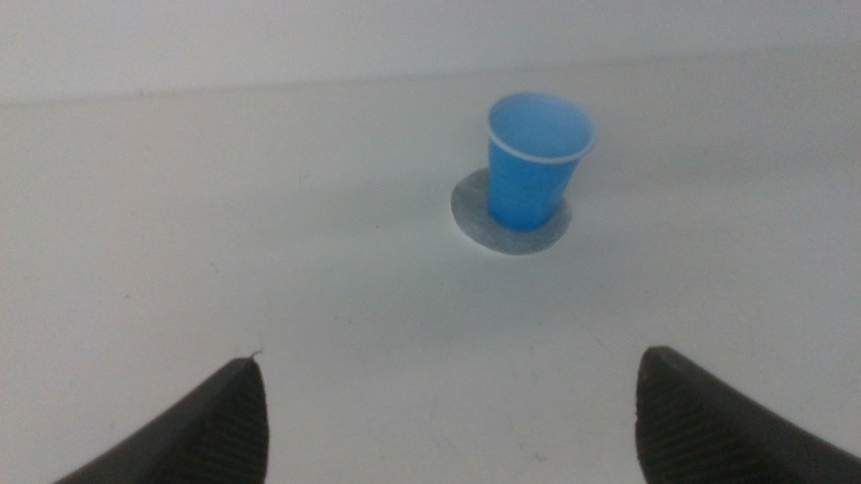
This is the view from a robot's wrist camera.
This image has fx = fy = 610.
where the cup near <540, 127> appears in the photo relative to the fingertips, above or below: above
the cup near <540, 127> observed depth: 0.425 metres
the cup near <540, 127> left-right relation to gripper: right
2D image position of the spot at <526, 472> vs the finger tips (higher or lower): lower
